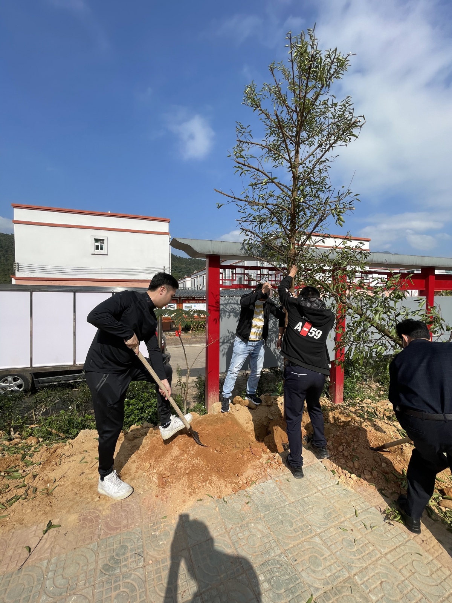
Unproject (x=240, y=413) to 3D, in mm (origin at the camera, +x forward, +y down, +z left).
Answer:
(3746, 1520, -191)

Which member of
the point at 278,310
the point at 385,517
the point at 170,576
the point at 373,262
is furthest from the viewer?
the point at 373,262

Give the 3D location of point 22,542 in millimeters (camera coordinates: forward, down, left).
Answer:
(1936, 1687, 1427)

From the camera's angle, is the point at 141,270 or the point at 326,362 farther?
the point at 141,270

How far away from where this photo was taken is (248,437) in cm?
320

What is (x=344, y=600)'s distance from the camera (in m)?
1.59

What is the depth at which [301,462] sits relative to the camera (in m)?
2.60

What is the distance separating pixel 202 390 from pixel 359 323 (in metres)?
3.37

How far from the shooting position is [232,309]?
4.50 meters

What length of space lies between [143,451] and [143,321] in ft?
4.86

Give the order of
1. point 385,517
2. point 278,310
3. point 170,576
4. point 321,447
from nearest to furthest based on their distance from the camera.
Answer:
point 170,576 → point 385,517 → point 321,447 → point 278,310

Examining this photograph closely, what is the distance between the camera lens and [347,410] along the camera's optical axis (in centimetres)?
406

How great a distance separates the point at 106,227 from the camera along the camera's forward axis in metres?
18.9

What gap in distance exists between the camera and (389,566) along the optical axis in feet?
5.86

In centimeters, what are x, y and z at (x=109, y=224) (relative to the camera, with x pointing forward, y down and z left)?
(1895, -526, 799)

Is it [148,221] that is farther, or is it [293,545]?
[148,221]

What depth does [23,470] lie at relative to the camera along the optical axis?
2713 millimetres

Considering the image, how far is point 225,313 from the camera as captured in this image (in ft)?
14.6

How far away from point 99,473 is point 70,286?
4753 mm

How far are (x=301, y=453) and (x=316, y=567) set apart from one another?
0.93 meters

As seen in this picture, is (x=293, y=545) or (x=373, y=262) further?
(x=373, y=262)

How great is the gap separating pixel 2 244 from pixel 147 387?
62.3 metres

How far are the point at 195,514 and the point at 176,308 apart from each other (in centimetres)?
271
